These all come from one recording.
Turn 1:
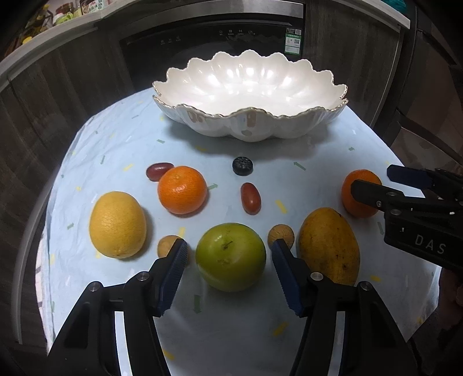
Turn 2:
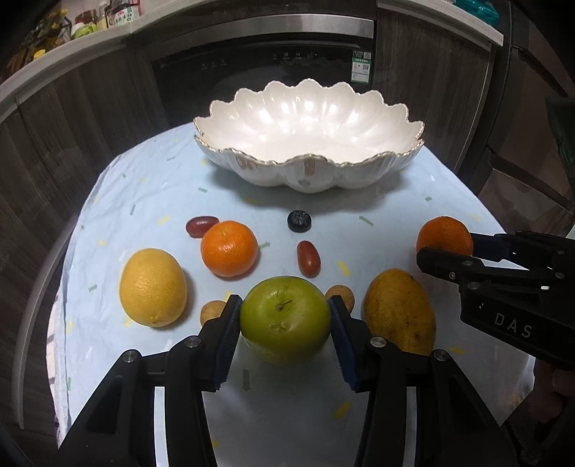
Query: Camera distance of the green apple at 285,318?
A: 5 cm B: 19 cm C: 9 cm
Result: C
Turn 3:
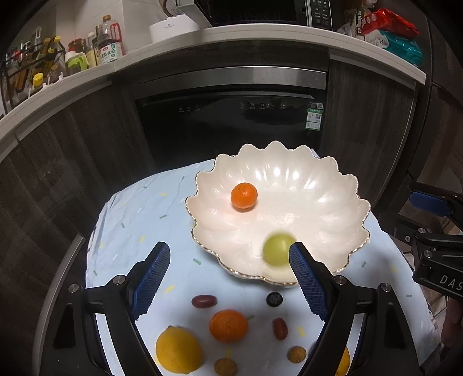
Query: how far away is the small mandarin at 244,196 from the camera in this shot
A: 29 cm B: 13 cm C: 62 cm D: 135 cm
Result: A
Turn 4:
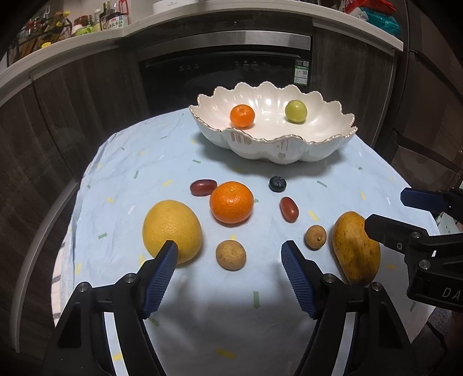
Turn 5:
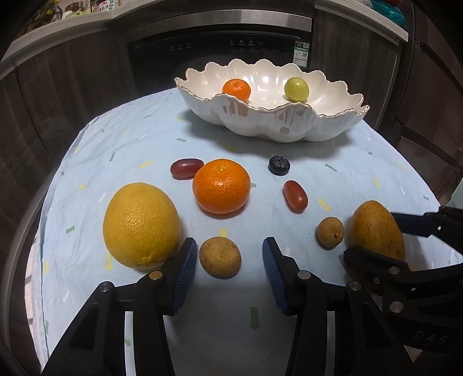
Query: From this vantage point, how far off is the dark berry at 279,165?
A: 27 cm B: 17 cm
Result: B
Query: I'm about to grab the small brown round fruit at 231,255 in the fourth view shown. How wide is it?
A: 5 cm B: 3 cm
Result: B
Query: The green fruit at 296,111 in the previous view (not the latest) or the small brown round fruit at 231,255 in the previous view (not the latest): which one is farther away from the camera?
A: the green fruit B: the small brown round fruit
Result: A
